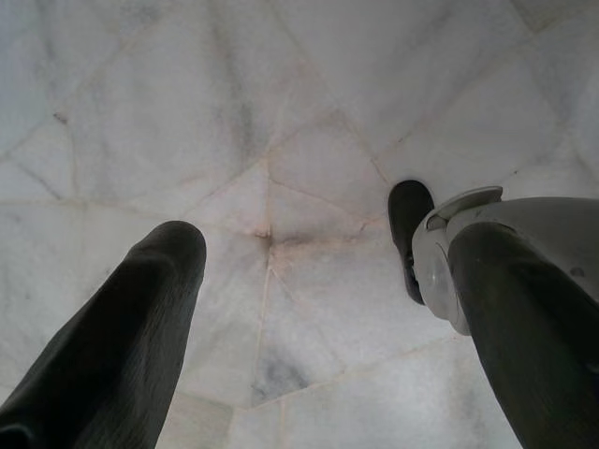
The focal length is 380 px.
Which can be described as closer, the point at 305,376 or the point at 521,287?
the point at 521,287

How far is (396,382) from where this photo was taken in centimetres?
61.0

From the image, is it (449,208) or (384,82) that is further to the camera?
(384,82)

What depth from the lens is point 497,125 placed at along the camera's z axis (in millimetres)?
556

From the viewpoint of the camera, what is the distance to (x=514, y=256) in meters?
0.079

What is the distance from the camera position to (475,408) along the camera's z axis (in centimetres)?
59.4

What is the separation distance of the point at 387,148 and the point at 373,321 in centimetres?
27.7

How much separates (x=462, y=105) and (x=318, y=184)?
248 mm

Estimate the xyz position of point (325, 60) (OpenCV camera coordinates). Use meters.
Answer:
(0.036, -0.259, 0.597)

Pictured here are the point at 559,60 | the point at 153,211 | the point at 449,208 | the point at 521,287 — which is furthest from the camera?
the point at 153,211

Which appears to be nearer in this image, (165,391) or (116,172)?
(165,391)

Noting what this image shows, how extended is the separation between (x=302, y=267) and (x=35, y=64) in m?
0.628

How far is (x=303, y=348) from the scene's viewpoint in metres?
0.631

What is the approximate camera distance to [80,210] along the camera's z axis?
0.691 metres

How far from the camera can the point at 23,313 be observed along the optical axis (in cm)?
73.8

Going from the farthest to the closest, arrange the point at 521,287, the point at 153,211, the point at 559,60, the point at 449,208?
the point at 153,211
the point at 559,60
the point at 449,208
the point at 521,287

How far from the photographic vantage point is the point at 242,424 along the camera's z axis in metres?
0.662

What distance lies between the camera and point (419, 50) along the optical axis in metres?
0.575

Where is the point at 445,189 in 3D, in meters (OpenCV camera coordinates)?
(0.217, -0.051, 0.573)

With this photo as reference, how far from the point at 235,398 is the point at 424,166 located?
1.669 feet

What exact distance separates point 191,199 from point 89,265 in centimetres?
24.4

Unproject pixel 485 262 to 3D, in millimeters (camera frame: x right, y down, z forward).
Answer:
(41, 9, 85)
